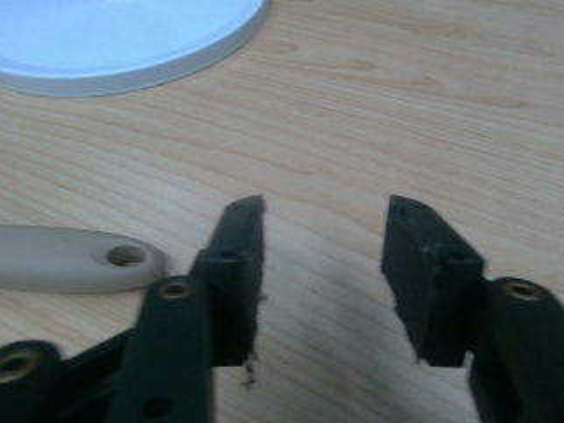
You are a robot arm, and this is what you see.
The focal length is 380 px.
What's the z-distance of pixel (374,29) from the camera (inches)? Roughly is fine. 10in
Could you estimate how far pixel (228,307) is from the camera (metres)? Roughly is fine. 0.08m
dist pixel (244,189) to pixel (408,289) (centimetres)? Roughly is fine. 10cm
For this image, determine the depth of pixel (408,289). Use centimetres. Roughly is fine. 9cm
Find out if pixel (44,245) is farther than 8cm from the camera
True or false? true
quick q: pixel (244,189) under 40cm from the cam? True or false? true
